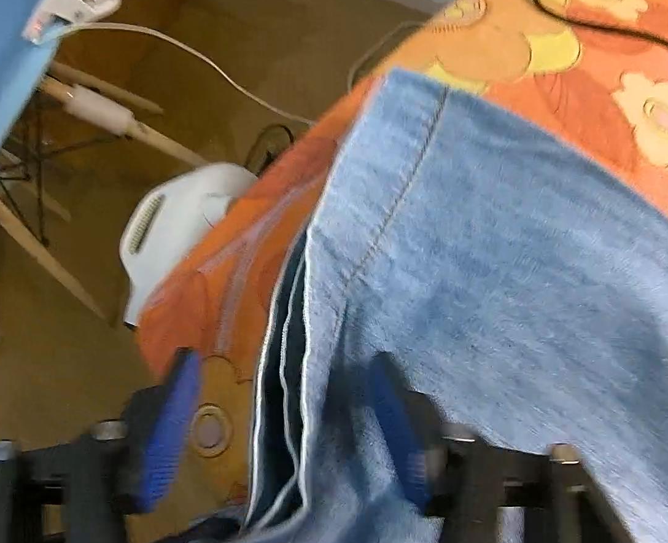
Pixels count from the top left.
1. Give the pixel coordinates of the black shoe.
I don't see a black shoe.
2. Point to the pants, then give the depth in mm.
column 492, row 268, 127 millimetres
